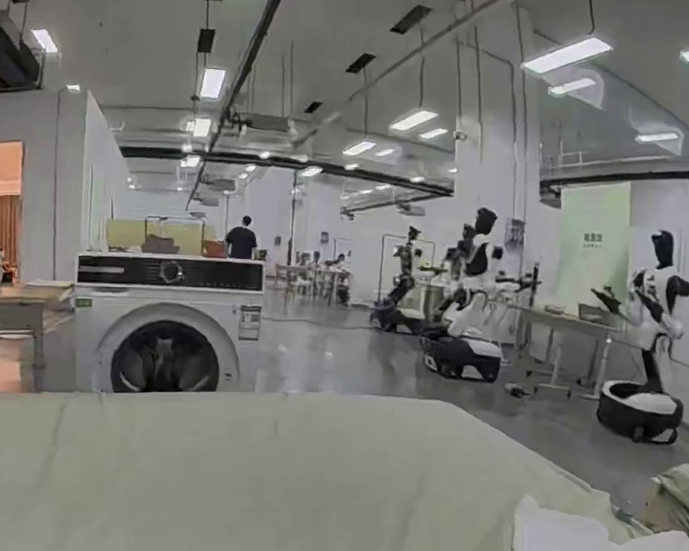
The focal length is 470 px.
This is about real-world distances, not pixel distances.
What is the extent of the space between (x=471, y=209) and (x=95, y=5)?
6375 millimetres

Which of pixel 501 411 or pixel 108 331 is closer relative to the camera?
pixel 108 331

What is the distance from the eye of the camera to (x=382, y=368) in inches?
175.89

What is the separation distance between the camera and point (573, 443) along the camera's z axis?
2.980 m

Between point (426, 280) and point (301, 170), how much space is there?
2.594m

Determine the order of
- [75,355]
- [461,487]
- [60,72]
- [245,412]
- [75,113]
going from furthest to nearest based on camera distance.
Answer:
[60,72], [75,113], [75,355], [245,412], [461,487]

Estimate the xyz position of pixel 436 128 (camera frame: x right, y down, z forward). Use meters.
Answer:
(1.703, -2.550, 8.273)

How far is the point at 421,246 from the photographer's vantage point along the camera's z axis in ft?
24.092

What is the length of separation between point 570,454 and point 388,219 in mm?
5361

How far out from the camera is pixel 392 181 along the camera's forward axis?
7826mm

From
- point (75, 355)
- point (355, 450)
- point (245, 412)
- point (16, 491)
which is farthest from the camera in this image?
point (75, 355)

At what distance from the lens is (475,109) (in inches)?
267.58

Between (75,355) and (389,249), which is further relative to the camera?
(389,249)

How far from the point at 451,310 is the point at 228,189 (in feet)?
14.245

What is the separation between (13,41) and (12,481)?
5.737 meters

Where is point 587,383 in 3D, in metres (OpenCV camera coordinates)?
(2.752, 0.977, 4.904)

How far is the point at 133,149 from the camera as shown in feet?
23.720

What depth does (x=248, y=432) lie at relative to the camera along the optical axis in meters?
0.724

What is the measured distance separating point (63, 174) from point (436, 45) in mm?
5832

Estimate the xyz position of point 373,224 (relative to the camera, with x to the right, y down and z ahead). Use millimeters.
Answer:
(484, -802, 7718)

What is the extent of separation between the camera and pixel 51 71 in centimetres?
655.3

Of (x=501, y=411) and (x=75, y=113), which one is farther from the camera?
(x=75, y=113)

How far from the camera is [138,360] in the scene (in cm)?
143.3
